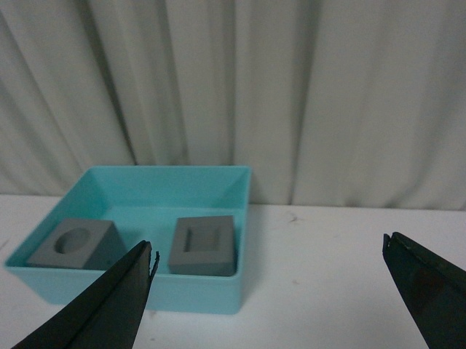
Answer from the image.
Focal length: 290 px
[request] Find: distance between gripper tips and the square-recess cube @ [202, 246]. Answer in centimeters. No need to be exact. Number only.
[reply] 33
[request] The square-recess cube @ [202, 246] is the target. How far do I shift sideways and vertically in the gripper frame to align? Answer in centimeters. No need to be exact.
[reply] 5 to the left, then 23 down
